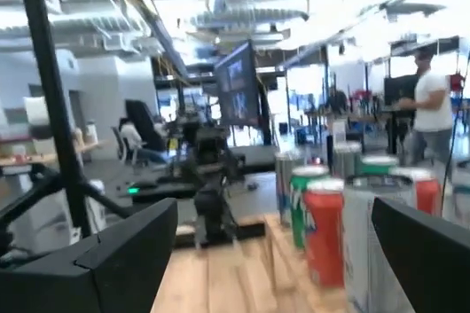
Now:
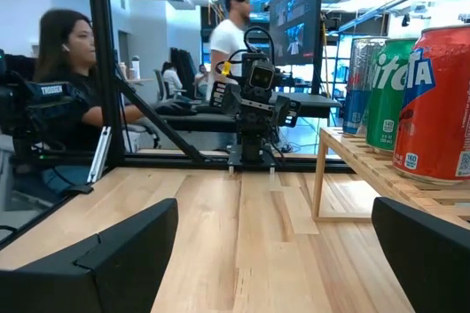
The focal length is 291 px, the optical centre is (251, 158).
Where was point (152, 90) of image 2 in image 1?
[111, 148]
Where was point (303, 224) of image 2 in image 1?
[264, 300]
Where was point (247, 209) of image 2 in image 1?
[215, 292]
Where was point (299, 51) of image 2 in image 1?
[245, 116]
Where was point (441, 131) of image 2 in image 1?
[328, 259]
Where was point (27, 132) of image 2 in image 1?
out of view
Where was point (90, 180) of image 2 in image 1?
hidden
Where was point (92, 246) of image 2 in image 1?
on the gripper
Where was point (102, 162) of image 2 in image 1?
hidden
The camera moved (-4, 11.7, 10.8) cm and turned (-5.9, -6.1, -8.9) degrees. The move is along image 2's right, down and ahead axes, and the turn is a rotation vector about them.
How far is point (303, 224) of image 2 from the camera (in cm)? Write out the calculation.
Match in image 1: (264, 300)
Lens distortion: small
With the camera's turn undone = (264, 300) rotated by (5.9, 6.1, 8.9) degrees = (275, 268)
Disparity in y = 268 - 224 = 44 px
Pixels from centre = 268 - 158 = 110 px
Depth = (focal length * move down - pixels from centre * move ahead) / disparity = (291 * 11.7 - 110 * 10.8) / 44 = (3404.7 - 1188) / 44 = 2216.7 / 44 = 50.4 cm
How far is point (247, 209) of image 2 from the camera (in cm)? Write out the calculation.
Match in image 1: (215, 292)
Lens distortion: small
With the camera's turn undone = (215, 292) rotated by (5.9, 6.1, 8.9) degrees = (230, 252)
Disparity in y = 252 - 209 = 43 px
Pixels from centre = 252 - 158 = 94 px
Depth = (focal length * move down - pixels from centre * move ahead) / disparity = (291 * 11.7 - 94 * 10.8) / 43 = (3404.7 - 1015.2) / 43 = 2389.5 / 43 = 55.6 cm
